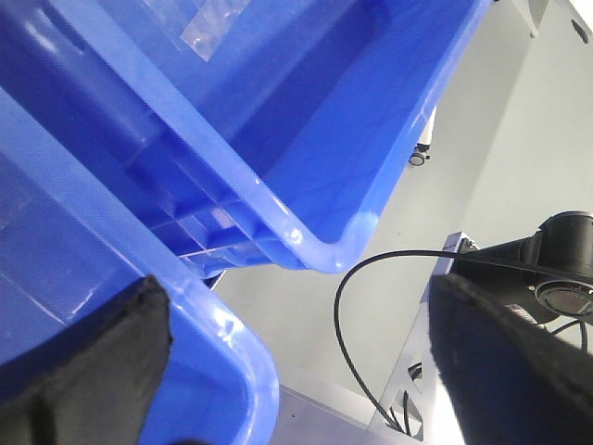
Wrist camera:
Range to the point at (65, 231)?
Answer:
0.173 meters
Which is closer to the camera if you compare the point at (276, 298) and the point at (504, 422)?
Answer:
The point at (504, 422)
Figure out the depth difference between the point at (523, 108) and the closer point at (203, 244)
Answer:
2.012 meters
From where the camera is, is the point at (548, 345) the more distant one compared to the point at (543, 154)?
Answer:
No
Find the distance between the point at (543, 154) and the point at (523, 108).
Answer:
0.249 meters
